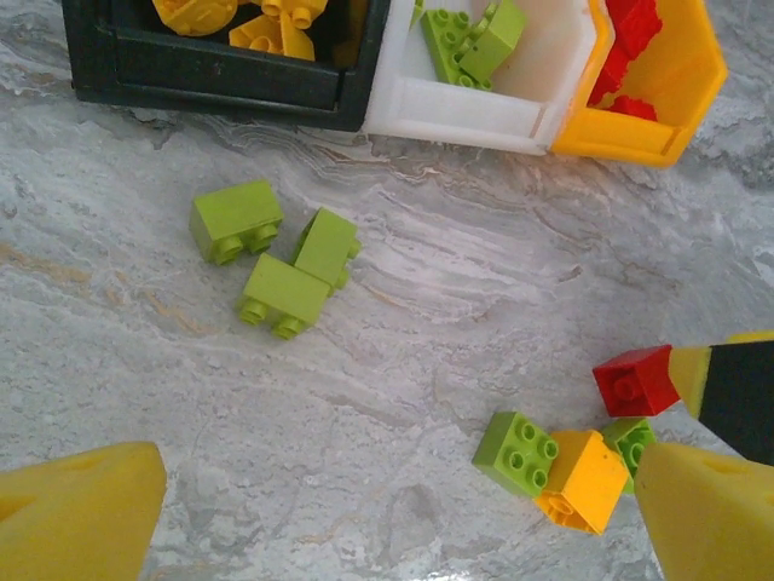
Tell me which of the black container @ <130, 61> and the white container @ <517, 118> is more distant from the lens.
white container
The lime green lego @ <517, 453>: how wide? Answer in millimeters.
36
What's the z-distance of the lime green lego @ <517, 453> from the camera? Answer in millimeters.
231
